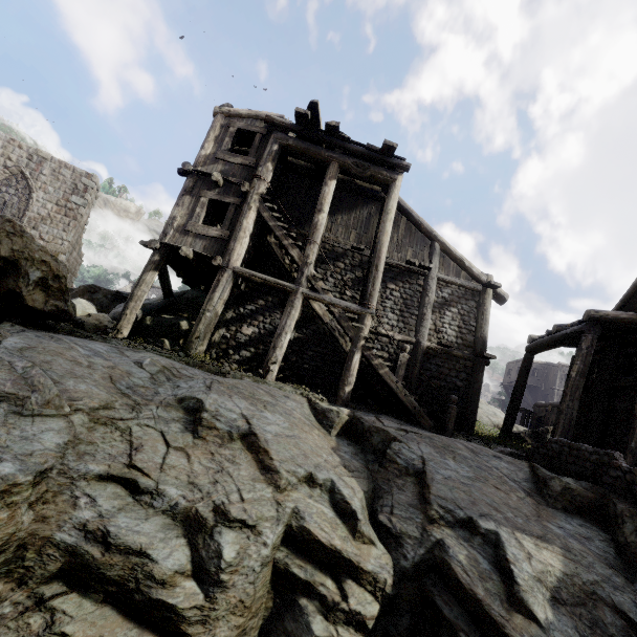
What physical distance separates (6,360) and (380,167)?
447 inches

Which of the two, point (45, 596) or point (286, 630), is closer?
point (45, 596)

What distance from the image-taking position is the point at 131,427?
5340mm

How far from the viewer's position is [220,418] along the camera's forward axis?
6.08 meters

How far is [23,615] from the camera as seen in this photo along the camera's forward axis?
3741 millimetres

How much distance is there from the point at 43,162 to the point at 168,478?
21017 mm

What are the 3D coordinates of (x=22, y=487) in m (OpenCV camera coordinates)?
(-3.46, 1.98, 3.95)

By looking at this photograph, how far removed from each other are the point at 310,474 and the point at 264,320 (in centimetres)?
737

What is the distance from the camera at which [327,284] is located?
43.1ft

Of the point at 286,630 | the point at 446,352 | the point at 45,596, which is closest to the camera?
the point at 45,596

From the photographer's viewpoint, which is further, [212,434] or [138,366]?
[138,366]

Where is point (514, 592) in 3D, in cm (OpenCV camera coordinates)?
(297, 413, 497)

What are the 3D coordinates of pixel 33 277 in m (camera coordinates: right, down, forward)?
(-5.25, -0.76, 6.26)

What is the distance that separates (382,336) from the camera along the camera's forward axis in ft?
42.3

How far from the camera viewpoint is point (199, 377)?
709cm

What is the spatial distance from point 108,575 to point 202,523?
45.5 inches

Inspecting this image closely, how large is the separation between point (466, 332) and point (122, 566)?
41.4 ft

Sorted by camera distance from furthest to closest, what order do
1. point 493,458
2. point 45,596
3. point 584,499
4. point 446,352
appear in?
1. point 446,352
2. point 493,458
3. point 584,499
4. point 45,596

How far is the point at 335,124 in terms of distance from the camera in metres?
10.9

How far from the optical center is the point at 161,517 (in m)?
4.73

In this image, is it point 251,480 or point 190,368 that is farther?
point 190,368

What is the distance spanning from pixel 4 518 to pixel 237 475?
2.75 m

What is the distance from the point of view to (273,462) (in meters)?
5.78
